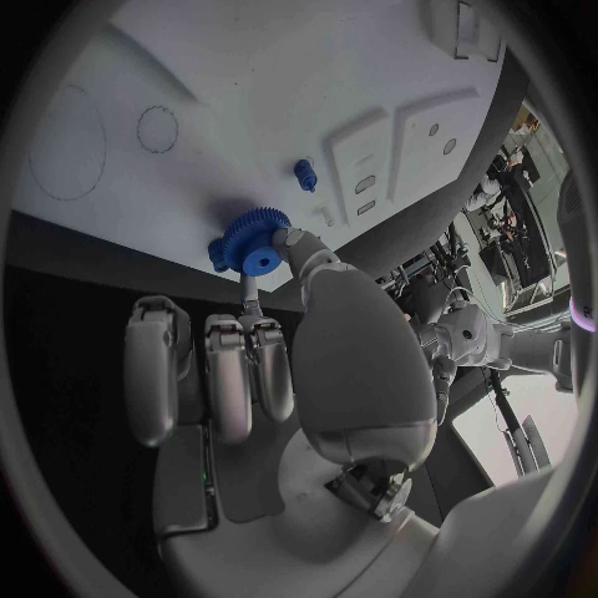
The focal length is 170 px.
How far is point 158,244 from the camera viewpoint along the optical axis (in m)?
0.112

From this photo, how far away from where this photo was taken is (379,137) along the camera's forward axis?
0.330ft

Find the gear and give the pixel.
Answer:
[253,241]

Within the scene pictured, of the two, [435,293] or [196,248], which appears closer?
[196,248]

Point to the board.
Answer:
(248,101)

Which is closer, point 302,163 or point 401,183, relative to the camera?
point 302,163

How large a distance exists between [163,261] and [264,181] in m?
0.117

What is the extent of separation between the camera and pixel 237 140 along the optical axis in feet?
0.258

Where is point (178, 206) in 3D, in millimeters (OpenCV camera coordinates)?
(-83, -53, 96)

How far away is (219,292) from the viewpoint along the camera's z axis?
0.237 meters

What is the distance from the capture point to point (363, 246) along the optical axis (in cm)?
30.2

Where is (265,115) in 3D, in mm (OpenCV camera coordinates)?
(-16, -82, 71)

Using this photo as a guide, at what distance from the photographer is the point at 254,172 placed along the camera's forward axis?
10.3 centimetres

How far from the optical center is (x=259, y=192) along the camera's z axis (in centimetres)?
12.0

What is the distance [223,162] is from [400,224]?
324mm

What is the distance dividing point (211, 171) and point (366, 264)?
40.1cm

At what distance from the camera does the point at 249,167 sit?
0.098 metres

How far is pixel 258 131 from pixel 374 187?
0.128 m

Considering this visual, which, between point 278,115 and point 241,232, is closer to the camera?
point 278,115
